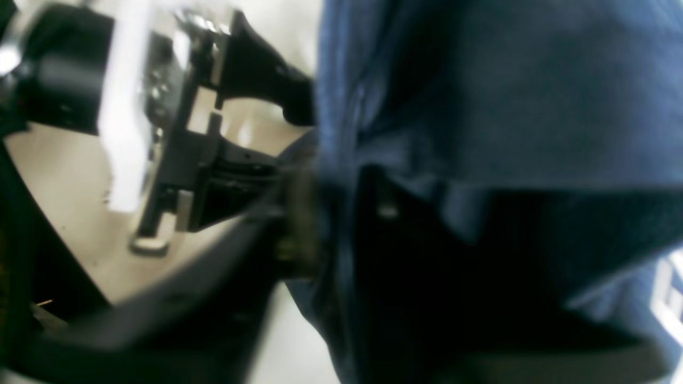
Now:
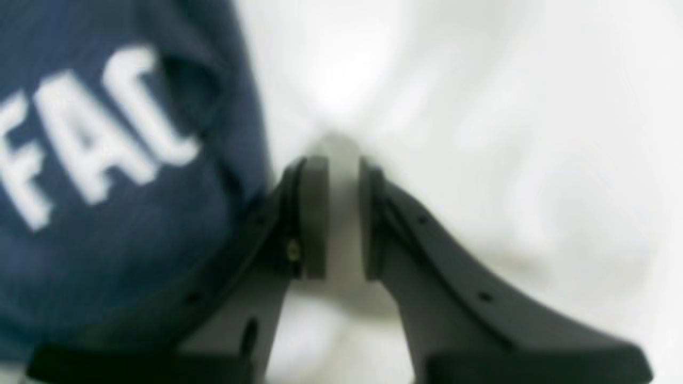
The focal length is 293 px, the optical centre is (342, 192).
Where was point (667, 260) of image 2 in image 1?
out of view
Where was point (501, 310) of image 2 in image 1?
on the gripper
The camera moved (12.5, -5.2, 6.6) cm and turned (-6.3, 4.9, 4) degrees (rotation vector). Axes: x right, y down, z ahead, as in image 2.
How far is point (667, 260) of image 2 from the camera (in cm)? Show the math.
In image 1: out of view, so can't triangulate
Depth ≈ 11.0 cm
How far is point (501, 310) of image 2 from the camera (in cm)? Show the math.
In image 1: it moves with the camera, so can't triangulate
Depth ≈ 5.3 cm
